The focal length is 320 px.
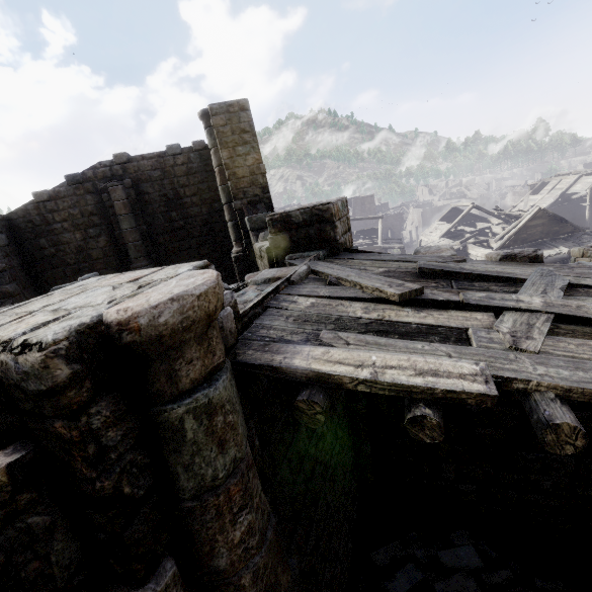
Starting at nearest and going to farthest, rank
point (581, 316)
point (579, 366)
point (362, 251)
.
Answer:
point (579, 366) < point (581, 316) < point (362, 251)

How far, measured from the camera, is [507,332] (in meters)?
2.87

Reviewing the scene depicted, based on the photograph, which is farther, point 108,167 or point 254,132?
point 108,167

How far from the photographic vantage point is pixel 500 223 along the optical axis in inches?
1556

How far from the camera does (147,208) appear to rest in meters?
14.7

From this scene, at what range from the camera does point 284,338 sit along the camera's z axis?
2.96m

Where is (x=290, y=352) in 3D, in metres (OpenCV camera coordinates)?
(-0.04, 0.45, 2.61)

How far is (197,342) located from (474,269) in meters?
4.08

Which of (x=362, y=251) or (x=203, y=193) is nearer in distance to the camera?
(x=362, y=251)

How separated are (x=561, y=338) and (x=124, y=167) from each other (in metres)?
16.2

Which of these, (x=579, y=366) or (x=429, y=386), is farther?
(x=579, y=366)

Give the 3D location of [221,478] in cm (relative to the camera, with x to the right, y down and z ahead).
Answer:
(-44, 106, 189)

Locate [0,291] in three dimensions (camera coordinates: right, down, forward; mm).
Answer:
(-11447, -159, 12159)

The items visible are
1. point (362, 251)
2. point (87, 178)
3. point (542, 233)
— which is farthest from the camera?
point (542, 233)

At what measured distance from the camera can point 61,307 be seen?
1.85m

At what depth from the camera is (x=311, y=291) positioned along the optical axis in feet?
13.1

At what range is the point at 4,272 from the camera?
1237 cm

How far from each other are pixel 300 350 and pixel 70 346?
1626 mm

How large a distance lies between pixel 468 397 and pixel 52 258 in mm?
17207

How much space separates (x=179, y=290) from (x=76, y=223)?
15807mm

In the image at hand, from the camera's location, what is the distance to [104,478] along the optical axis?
149 centimetres

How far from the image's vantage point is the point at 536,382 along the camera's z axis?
7.38 ft

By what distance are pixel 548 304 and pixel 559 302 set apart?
0.15m
